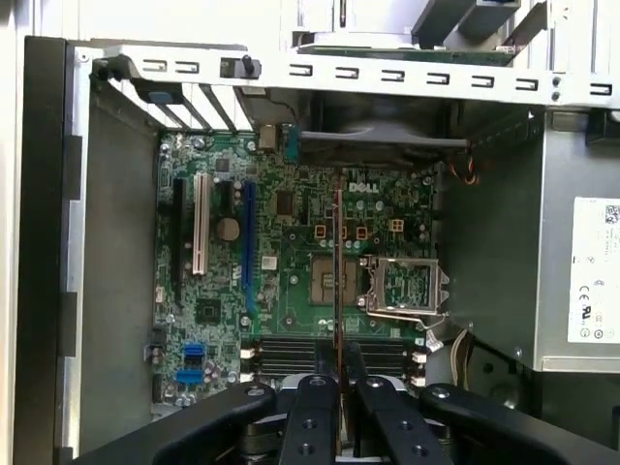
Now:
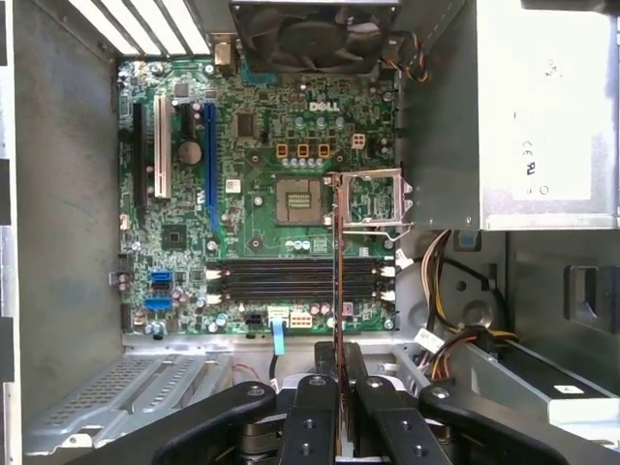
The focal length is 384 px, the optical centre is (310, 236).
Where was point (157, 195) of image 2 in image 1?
[195, 272]
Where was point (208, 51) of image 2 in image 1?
[251, 128]
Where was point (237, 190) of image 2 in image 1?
[273, 267]
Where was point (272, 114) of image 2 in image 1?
[312, 193]
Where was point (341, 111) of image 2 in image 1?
[380, 193]
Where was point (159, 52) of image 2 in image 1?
[202, 127]
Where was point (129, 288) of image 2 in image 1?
[161, 360]
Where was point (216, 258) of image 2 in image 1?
[249, 333]
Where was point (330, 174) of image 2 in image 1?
[367, 257]
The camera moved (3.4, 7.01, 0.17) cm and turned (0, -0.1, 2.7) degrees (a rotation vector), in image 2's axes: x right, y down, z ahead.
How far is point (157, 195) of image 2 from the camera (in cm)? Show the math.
Match in image 1: (195, 272)
Lens distortion: small
Corrected for the turn = (195, 272) rotated by (0, 0.1, -2.7) degrees = (198, 277)
Parallax in y = 277 − 195 = 82 px
Pixels from centre = 277 − 236 = 41 px
Depth = (focal length × move down − pixels from centre × move ahead) / parallax = (384 × 7.01 − 41 × 0.17) / 82 = (2691.84 − 6.97) / 82 = 2684.87 / 82 = 32.7 cm
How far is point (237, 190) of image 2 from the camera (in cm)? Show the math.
Match in image 1: (273, 267)
Lens distortion: small
Corrected for the turn = (273, 267) rotated by (0, 0.1, -2.7) degrees = (275, 269)
Parallax in y = 269 − 190 = 79 px
Pixels from centre = 269 − 236 = 33 px
Depth = (focal length × move down − pixels from centre × move ahead) / parallax = (384 × 7.01 − 33 × 0.17) / 79 = (2691.84 − 5.61) / 79 = 2686.23 / 79 = 34.0 cm
